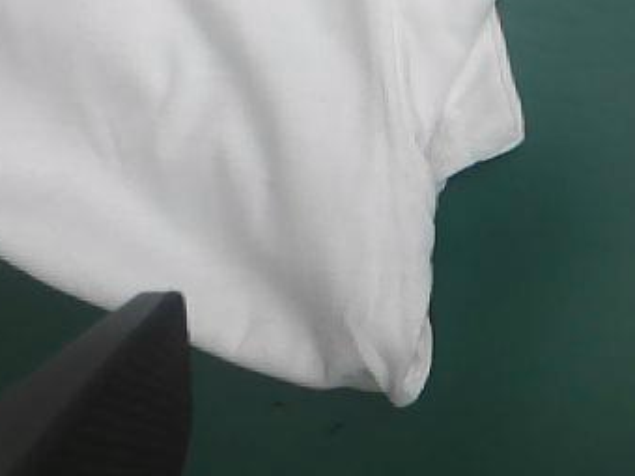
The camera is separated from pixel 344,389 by 11.6 in.
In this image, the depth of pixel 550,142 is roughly 10.7 in.
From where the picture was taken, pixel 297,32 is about 10.7 in away.
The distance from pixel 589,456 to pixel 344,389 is 3.0 in.
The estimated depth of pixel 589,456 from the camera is 11.2 in.
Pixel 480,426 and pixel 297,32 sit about 5.2 in from each other.
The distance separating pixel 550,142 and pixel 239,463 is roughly 5.4 in.
